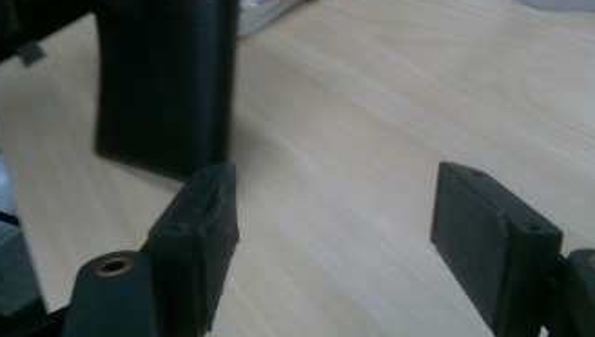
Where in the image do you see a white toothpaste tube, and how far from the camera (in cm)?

I'd need a view that shows the white toothpaste tube, and this one doesn't.

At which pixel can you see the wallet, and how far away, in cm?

(165, 75), 19.8 cm

